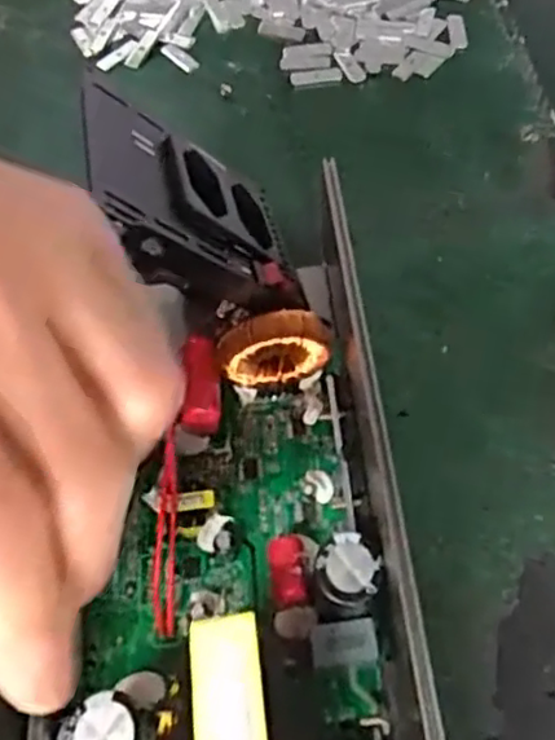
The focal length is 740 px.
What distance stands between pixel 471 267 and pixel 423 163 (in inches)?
2.24

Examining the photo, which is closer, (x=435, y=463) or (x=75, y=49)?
(x=435, y=463)

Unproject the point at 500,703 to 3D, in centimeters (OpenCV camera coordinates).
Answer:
(6.2, 8.9, 22.3)

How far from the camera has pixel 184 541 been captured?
0.239 m

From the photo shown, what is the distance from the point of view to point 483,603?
0.235m

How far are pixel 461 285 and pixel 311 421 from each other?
82 millimetres

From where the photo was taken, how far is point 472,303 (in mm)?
277

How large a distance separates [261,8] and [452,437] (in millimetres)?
249

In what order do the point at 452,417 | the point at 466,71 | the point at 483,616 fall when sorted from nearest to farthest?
the point at 483,616 → the point at 452,417 → the point at 466,71

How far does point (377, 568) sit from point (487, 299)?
120 mm

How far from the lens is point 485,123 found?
0.314 m

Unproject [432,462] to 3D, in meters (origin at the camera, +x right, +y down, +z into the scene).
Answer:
(0.052, 0.029, 0.254)

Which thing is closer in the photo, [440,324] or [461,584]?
[461,584]

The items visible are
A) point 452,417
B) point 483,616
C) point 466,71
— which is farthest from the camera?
point 466,71

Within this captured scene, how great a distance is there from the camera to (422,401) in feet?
0.862

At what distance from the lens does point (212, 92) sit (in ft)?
1.120

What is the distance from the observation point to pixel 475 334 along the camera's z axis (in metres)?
0.272

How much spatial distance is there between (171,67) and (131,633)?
25.3 centimetres

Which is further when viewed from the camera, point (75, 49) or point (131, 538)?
point (75, 49)

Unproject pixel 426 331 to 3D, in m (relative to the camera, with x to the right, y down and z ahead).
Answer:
(0.056, -0.015, 0.275)

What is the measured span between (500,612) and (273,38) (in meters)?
0.278

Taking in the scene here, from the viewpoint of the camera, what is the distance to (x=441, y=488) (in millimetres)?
250

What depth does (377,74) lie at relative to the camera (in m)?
0.339
